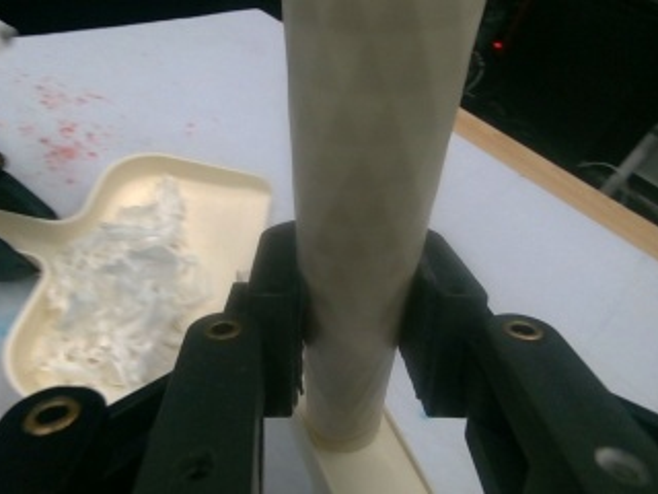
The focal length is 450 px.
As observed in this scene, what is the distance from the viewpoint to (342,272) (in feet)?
0.26

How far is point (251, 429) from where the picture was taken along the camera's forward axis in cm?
5.2

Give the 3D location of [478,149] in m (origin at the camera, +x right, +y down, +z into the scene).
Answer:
(0.147, -0.096, 0.447)

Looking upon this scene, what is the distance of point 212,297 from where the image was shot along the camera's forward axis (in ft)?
0.83

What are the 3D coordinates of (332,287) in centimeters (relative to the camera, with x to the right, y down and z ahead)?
(0.0, 0.7, 8.2)

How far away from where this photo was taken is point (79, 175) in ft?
0.97

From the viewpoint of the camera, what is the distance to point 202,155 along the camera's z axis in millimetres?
341

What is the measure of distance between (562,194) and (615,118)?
1.30 meters

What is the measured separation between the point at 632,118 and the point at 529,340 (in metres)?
1.71

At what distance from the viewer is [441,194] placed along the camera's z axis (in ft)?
1.24

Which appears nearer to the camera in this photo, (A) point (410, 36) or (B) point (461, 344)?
(A) point (410, 36)

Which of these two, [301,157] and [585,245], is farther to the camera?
[585,245]

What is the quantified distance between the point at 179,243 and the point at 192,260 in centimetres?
1.4

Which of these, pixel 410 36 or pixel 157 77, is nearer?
pixel 410 36

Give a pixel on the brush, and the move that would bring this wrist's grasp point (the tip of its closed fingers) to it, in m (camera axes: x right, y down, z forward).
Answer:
[369, 196], offset (0.002, -0.014, -0.044)

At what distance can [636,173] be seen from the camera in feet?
4.81

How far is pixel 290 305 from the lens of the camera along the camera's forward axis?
0.08 meters

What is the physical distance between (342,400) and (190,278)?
0.17m
